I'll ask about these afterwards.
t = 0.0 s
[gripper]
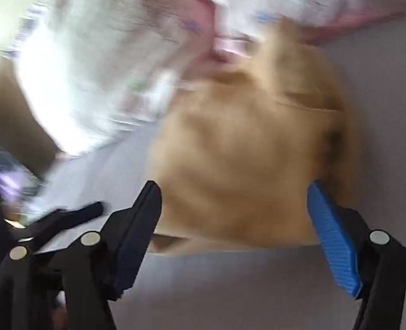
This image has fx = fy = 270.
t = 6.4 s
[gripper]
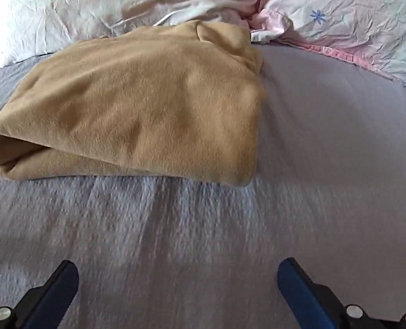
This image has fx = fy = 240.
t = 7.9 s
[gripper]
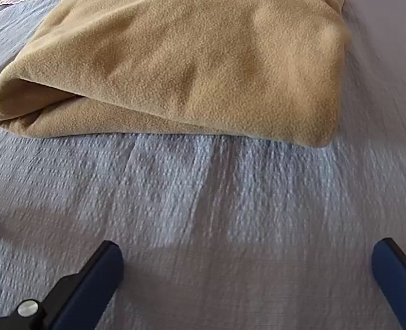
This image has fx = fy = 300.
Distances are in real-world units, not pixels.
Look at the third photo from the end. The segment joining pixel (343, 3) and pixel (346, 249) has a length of 29.2 centimeters.
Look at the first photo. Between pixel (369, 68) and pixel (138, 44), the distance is 31.5 centimeters.
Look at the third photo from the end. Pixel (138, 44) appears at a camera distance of 36.3 centimeters.
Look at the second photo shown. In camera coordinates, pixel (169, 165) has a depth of 11.7 centimeters.
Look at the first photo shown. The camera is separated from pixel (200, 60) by 37.3 centimeters.
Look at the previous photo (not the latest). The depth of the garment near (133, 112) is 12.6 centimeters.
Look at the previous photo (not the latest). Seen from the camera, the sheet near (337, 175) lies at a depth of 15.8 centimeters.
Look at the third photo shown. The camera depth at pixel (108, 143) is 15.9 centimeters.
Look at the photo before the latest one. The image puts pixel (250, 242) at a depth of 12.2 centimeters.
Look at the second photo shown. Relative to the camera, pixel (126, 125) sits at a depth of 12.2 centimeters.
